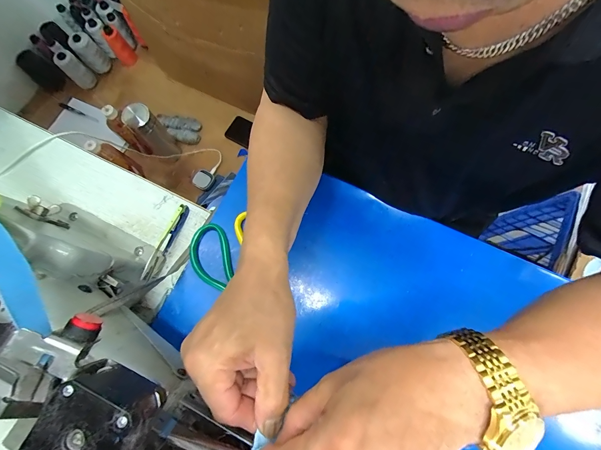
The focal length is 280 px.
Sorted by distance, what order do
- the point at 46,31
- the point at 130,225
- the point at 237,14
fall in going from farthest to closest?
the point at 46,31 → the point at 237,14 → the point at 130,225

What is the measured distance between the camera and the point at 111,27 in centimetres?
82.8

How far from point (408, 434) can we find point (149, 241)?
0.399 m

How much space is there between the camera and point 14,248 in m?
0.236

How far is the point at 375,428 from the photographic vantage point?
14.4 cm

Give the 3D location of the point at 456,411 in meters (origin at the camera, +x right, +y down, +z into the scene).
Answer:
(0.088, 0.106, 0.160)

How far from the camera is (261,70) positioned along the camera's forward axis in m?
0.880

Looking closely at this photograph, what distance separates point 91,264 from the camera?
28.8 centimetres

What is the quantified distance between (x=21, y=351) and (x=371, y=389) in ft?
0.608

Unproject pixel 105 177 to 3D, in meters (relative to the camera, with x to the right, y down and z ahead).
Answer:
(-0.438, -0.107, 0.637)

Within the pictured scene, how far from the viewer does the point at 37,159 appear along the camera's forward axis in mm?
461

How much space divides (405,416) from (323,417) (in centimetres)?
4.3

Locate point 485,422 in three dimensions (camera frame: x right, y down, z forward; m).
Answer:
(0.106, 0.113, 0.162)

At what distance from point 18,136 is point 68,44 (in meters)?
0.444

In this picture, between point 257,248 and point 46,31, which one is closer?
point 257,248

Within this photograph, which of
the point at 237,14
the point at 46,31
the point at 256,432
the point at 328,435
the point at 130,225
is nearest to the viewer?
the point at 328,435

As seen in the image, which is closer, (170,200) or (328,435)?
(328,435)

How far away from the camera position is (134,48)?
926 mm

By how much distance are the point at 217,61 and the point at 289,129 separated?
2.232 ft

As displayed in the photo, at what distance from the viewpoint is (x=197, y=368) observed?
189 mm

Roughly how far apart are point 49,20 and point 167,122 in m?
0.399

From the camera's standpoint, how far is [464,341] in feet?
0.594

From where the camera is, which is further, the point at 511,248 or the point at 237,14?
the point at 511,248
